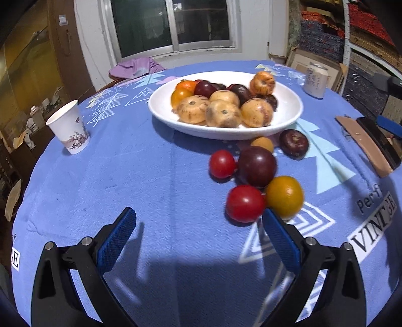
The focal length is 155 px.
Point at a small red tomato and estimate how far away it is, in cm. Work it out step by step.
Location: (222, 164)
Edge pixels: (222, 149), (222, 179)
Span in the image = 179 - 149 = 30 px
Actual span: about 2.9 cm
Distance = focal length * actual span / span in the image = 155 * 2.9 / 30 = 15.0 cm
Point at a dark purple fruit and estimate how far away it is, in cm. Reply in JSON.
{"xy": [294, 143], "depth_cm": 15.9}
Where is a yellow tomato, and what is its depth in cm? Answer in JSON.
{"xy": [285, 197], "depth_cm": 10.3}
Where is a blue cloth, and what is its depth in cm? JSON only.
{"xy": [125, 181], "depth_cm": 16.6}
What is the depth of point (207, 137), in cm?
17.2
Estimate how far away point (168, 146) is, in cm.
19.9
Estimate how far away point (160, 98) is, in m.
0.252
